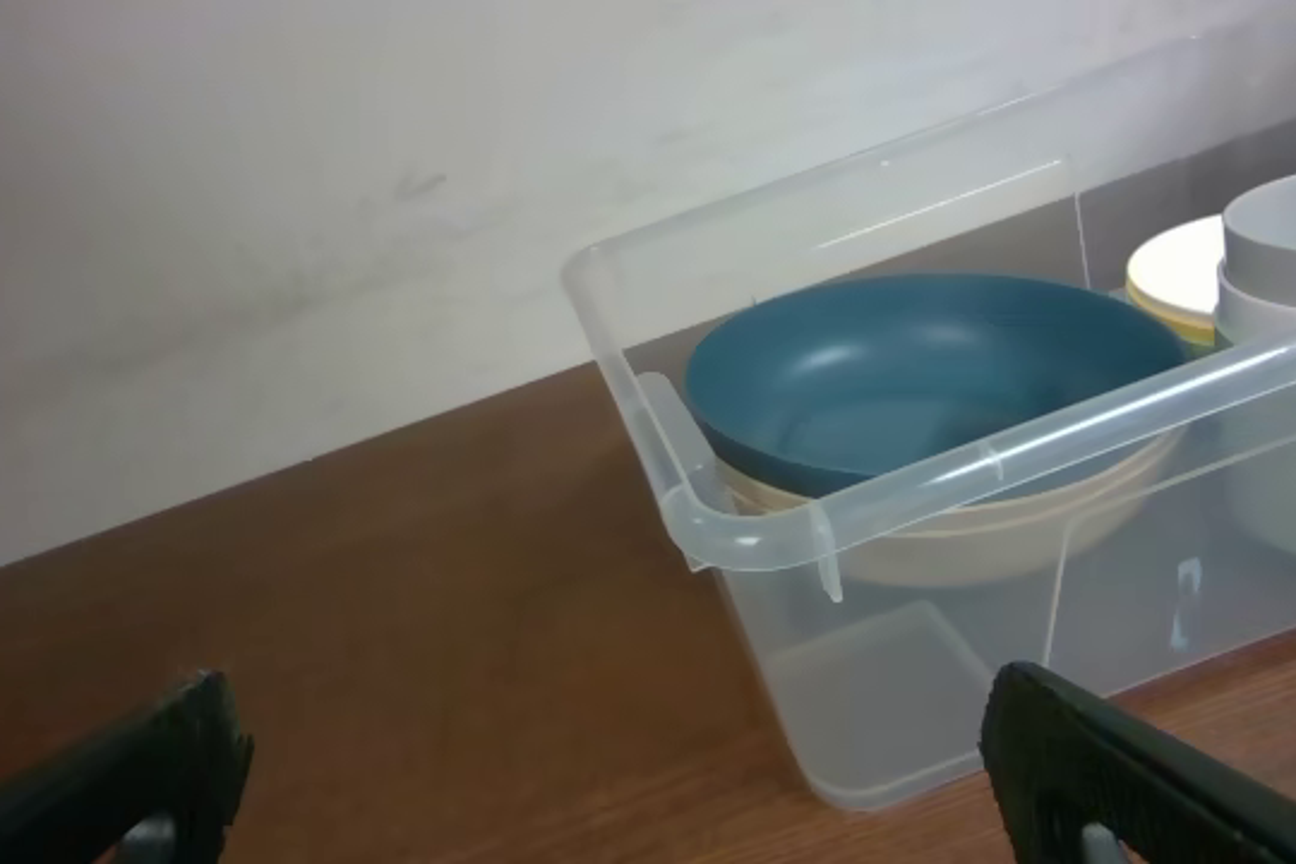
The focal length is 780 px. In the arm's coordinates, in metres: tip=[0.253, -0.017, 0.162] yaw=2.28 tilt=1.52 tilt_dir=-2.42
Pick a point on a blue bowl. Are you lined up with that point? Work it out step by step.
Blue bowl: at (906, 373)
Spot straight below the gripper: below the image
Offset right in the image ≈ 0.117 m
Offset up in the image ≈ 0.310 m
Image right, in the arm's axes = (cos(yaw), sin(yaw)) = (cos(2.28), sin(2.28)) = (-0.651, 0.759)
Image up, in the arm's axes = (-sin(yaw), cos(yaw)) = (-0.759, -0.651)
Move = offset right × image right + offset up × image up = 0.117 × (-0.651, 0.759) + 0.310 × (-0.759, -0.651) = (-0.311, -0.113) m
Goal = tip + move = (0.253, -0.017) + (-0.311, -0.113) = (-0.058, -0.130) m
Length of the move = √((-0.311)² + (-0.113)²) = 0.331 m
Lined up (within 0.02 m)? 0.331 ≥ 0.02, so no
